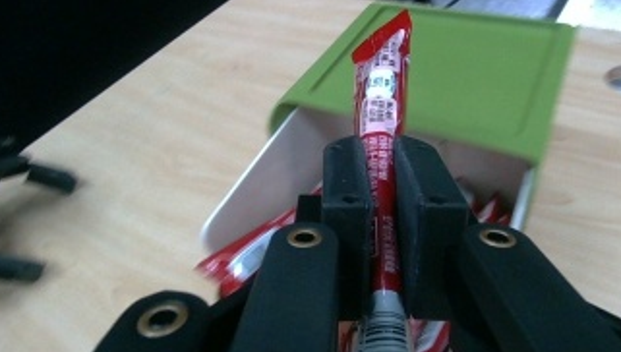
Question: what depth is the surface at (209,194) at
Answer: Maybe 15.1 in.

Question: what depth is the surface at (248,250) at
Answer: Maybe 8.9 in.

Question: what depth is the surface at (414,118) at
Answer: Maybe 8.3 in.

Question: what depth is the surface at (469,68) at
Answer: Maybe 9.2 in.

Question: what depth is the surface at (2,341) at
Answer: Maybe 12.8 in.

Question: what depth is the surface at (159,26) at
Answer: Maybe 51.5 in.

